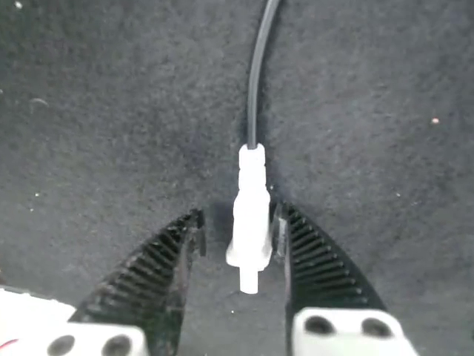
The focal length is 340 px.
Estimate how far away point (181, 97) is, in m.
0.10
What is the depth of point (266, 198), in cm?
11.6
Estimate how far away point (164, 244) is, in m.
0.11
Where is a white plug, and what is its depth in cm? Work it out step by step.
Pixel: (249, 251)
Endpoints: (233, 216), (268, 220)
Size in pixels = √((268 - 233)² + (220 - 216)²) = 35 px
Physical size ≈ 1.3 cm
Depth = focal length · physical size / size in pixels = 340 · 1.3 / 35 = 12.6 cm
